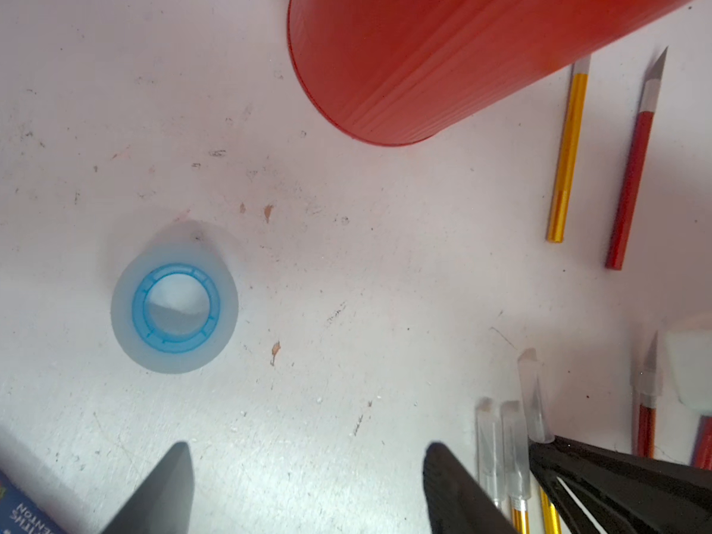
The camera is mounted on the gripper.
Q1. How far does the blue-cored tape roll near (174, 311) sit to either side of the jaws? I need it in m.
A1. The left/right gap between the gripper fingers and the blue-cored tape roll near (174, 311) measures 0.059 m left.

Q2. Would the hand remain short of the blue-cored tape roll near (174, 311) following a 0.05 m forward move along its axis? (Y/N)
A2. Y

